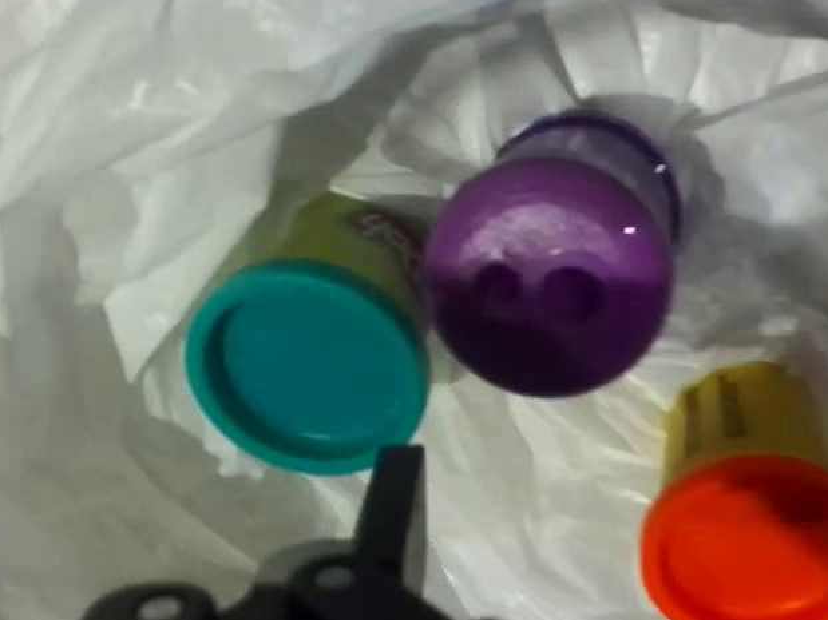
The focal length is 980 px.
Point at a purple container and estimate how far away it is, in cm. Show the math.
Pixel: (549, 274)
Edge pixels: (476, 174), (650, 348)
Apparent size = √((650 - 476)² + (348 - 174)²) = 246 px
Physical size ≈ 4.3 cm
Distance = focal length × physical size / apparent size = 980 × 4.3 / 246 = 17.1 cm
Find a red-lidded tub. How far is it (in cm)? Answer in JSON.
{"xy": [760, 548], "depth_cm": 21.4}
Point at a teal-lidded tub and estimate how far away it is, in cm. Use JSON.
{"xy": [306, 368], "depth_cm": 20.5}
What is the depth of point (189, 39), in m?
0.147
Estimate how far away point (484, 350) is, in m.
0.178
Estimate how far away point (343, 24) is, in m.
0.136
